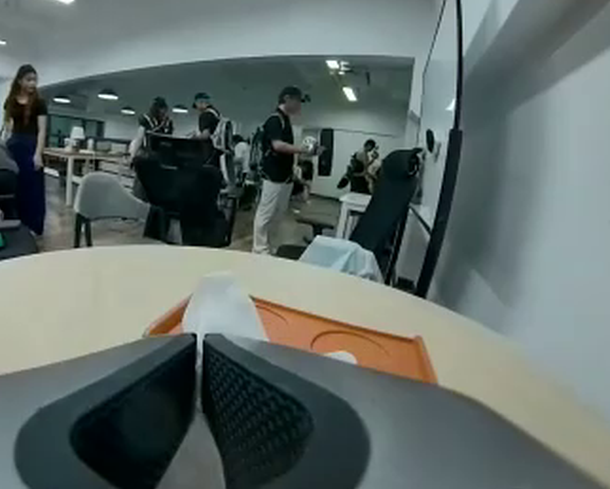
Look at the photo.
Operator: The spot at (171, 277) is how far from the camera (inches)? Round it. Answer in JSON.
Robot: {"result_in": 20}
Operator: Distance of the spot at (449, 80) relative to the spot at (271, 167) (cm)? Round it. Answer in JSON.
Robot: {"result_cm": 181}
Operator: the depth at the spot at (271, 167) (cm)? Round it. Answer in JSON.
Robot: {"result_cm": 251}
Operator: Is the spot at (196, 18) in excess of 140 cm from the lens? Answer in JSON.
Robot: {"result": true}
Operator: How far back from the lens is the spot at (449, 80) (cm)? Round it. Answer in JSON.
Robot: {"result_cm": 91}
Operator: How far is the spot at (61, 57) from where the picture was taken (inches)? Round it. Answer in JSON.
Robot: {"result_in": 127}
